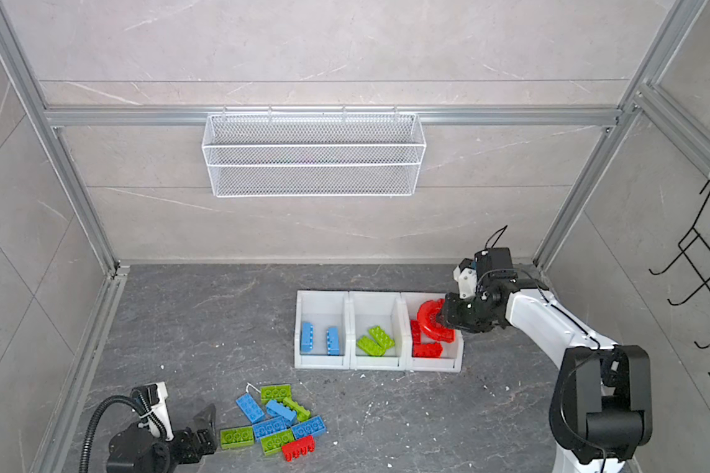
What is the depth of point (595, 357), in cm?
53.5
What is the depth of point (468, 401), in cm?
97.5
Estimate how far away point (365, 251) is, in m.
1.251
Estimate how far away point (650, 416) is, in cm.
53.5
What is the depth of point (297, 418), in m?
0.938
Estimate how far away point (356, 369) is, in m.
1.012
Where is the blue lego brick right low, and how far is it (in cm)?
(333, 341), 103.1 cm
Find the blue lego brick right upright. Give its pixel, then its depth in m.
(307, 329), 1.051 m
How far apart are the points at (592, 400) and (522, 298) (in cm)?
20.3
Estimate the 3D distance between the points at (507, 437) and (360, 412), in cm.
30.0
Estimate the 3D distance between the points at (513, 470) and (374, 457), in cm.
26.8
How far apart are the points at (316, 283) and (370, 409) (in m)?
0.378
